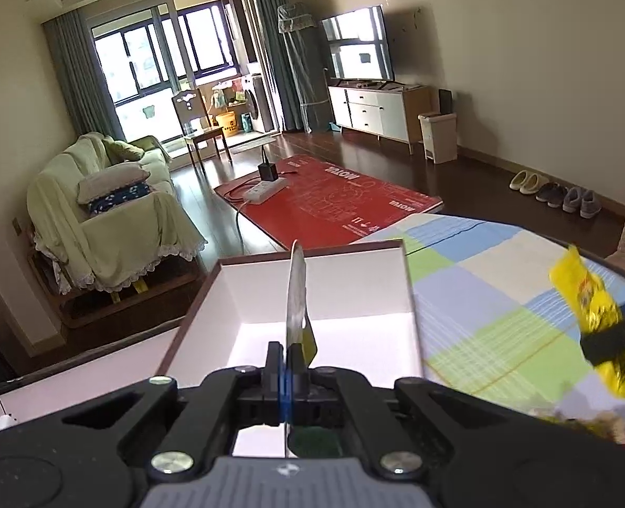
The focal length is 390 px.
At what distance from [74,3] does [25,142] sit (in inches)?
80.66

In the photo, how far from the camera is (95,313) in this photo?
2.014 meters

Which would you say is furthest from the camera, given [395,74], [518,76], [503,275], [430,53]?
[395,74]

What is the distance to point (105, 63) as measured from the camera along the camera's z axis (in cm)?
395.2

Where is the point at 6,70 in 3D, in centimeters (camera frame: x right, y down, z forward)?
(-213.3, -131.4, 188.7)

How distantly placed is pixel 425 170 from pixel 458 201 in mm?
638

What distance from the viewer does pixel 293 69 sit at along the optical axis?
4.369 metres

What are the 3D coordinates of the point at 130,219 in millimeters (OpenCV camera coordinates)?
(-943, -180, 1872)

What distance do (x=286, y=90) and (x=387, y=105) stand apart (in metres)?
1.800

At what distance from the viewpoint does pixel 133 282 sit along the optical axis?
2089 millimetres

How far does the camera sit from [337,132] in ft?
14.754

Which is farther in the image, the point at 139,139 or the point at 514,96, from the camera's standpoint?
the point at 139,139

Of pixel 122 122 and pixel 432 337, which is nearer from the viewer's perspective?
pixel 432 337

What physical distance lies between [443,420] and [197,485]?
0.162 ft

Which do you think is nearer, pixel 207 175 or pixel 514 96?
pixel 514 96

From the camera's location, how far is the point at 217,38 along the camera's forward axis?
186.97 inches

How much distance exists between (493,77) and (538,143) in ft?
1.884

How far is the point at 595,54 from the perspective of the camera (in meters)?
1.573

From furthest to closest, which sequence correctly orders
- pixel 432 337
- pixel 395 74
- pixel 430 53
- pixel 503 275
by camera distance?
pixel 395 74, pixel 430 53, pixel 503 275, pixel 432 337

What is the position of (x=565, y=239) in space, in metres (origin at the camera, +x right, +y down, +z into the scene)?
(1.381, -0.080, 1.805)

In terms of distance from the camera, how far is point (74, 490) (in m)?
0.045

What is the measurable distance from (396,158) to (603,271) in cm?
301.9

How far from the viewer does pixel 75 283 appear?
1845mm
